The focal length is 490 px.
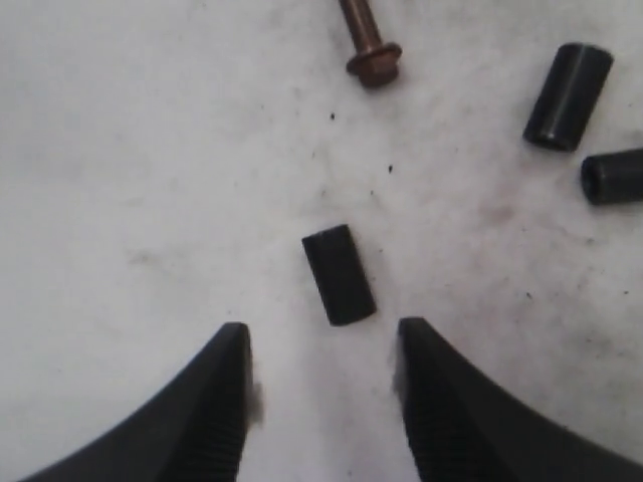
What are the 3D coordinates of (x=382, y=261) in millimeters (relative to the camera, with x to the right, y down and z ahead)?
(23, 16, 184)

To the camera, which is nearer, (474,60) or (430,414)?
(430,414)

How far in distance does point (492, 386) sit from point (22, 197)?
192mm

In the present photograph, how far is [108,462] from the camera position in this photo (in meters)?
0.065

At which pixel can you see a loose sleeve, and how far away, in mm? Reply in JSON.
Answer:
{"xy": [340, 272], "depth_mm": 171}

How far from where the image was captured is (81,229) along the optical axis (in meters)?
0.198

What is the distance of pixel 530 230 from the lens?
0.584ft

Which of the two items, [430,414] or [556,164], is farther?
[556,164]

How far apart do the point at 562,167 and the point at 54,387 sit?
21.2cm

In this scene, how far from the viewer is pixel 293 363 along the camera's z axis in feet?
0.619

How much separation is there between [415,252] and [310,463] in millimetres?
89

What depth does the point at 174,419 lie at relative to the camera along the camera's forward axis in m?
0.077

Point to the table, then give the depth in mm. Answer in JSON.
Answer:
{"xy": [142, 150], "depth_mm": 195}

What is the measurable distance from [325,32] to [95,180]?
106 mm

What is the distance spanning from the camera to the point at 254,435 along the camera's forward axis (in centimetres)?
19.1

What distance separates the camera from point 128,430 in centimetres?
7.4

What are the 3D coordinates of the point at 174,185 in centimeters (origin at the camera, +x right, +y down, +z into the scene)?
(-5.7, -1.3, 19.3)

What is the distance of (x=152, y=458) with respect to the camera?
66 mm
